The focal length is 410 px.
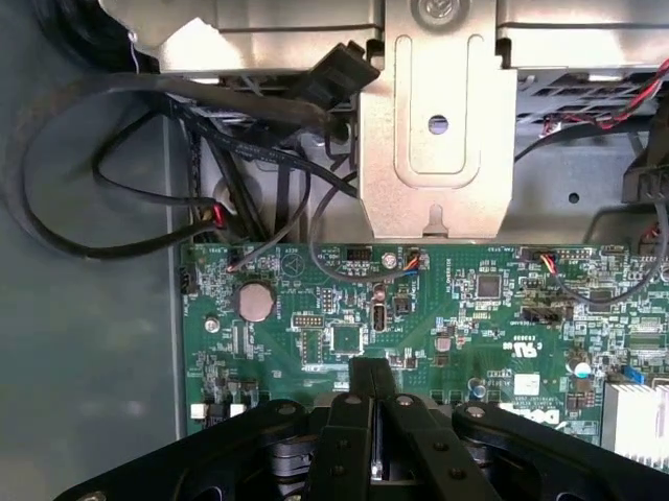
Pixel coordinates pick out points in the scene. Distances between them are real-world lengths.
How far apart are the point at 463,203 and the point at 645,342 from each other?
0.527ft

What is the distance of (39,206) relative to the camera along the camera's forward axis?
0.401 feet

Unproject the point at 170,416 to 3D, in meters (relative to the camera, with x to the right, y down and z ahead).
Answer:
(-0.085, 0.085, 0.214)

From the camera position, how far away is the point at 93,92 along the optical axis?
4.34 inches

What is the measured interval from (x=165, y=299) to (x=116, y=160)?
0.245 ft

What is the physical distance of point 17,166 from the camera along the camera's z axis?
10.7 centimetres

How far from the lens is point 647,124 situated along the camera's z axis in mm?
182

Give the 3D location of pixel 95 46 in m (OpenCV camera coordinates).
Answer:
(-0.076, -0.067, 0.129)

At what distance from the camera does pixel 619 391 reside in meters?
0.205

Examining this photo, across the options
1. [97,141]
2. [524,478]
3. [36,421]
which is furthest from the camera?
[97,141]

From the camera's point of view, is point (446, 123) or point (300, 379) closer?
point (446, 123)

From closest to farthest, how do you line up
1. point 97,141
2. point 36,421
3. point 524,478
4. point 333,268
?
point 524,478, point 36,421, point 97,141, point 333,268

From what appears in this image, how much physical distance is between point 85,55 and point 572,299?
0.773 ft

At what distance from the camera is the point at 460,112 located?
0.126m

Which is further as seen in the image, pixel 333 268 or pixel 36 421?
pixel 333 268

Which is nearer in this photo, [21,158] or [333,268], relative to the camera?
[21,158]

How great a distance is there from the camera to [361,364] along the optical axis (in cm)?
14.4

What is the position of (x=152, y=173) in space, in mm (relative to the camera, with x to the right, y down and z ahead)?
(-85, -38, 192)

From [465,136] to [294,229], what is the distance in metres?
0.116

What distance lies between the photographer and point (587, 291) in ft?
0.691

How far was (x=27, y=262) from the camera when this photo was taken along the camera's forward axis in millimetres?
117

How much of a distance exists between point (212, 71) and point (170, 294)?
12.2cm

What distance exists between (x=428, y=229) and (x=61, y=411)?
132 mm
